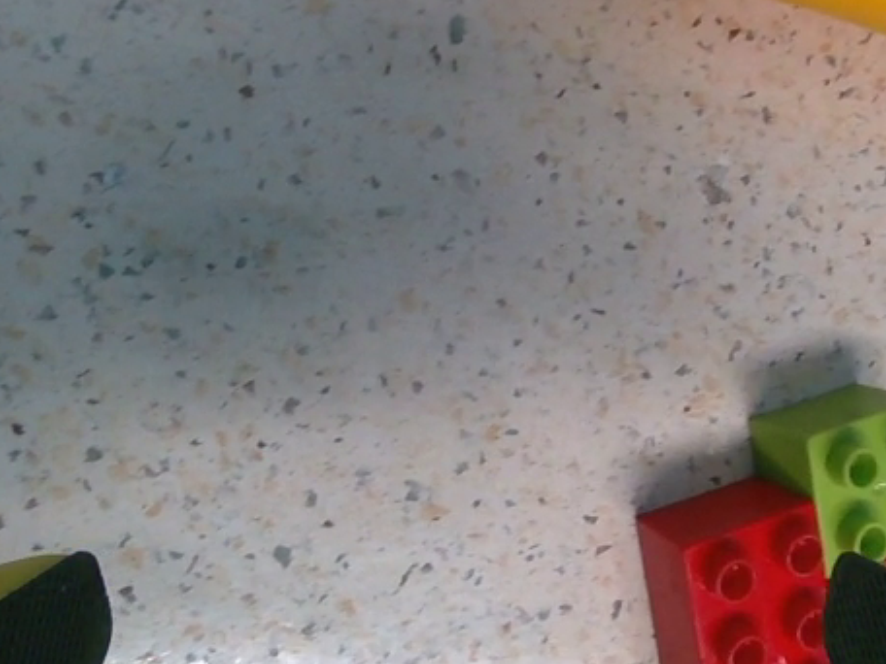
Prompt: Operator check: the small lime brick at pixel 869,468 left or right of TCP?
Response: right

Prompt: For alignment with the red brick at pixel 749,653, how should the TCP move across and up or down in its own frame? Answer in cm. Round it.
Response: right: 6cm, then down: 5cm

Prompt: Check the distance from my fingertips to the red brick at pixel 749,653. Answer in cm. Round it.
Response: roughly 9cm

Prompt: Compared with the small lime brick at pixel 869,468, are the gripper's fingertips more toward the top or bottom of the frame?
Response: bottom

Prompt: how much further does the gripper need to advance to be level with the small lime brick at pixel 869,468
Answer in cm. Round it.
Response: roughly 6cm

